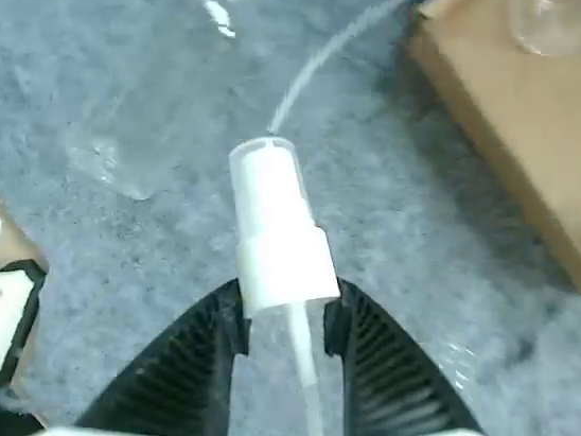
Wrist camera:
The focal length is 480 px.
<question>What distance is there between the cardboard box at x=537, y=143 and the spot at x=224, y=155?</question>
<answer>approx. 15.0 centimeters</answer>
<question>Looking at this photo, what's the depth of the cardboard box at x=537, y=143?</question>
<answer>approx. 22.4 centimeters</answer>
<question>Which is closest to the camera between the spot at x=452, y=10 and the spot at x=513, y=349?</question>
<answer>the spot at x=452, y=10</answer>
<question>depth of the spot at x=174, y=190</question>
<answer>approx. 23.1 centimeters</answer>
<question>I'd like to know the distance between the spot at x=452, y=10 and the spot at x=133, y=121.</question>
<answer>approx. 15.2 centimeters</answer>
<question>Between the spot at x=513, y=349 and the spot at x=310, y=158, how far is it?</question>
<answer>approx. 13.9 centimeters</answer>
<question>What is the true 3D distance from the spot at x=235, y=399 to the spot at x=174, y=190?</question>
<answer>approx. 10.7 centimeters</answer>
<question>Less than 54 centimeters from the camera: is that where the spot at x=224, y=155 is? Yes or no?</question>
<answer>yes</answer>
